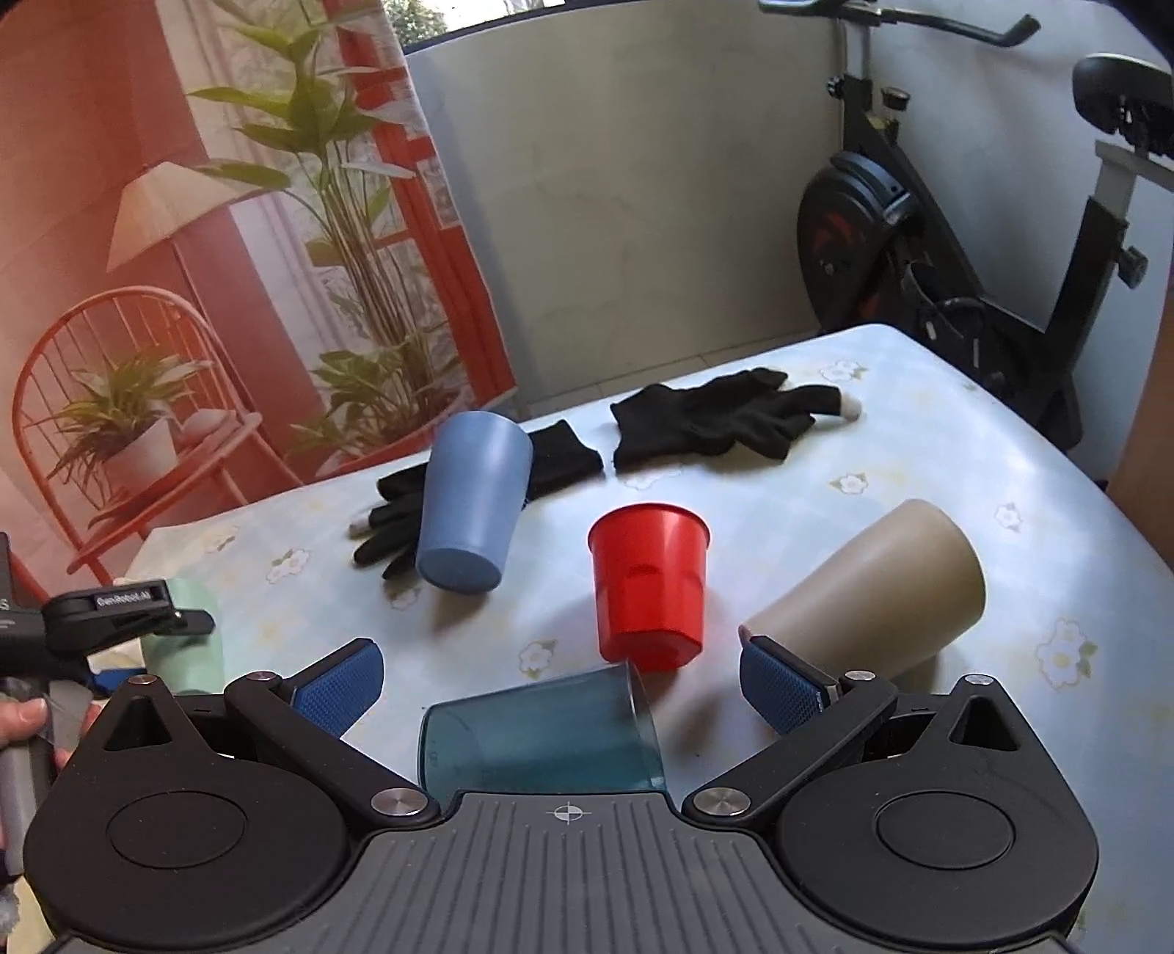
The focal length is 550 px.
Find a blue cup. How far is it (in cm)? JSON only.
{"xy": [473, 514], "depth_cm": 31.9}
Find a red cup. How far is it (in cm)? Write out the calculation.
Position in the image: (649, 587)
Edges: (644, 503), (663, 671)
Apparent size = sqrt((663 - 644)^2 + (671 - 503)^2) = 169 px
Physical size ≈ 8.2 cm
Distance from the camera = focal length * physical size / apparent size = 550 * 8.2 / 169 = 26.7 cm
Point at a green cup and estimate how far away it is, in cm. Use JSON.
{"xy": [183, 646], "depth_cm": 30.6}
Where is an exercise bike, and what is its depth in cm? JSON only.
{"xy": [954, 243], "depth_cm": 65.2}
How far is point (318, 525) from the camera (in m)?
0.447
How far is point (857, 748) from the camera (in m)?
0.070
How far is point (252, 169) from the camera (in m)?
0.638
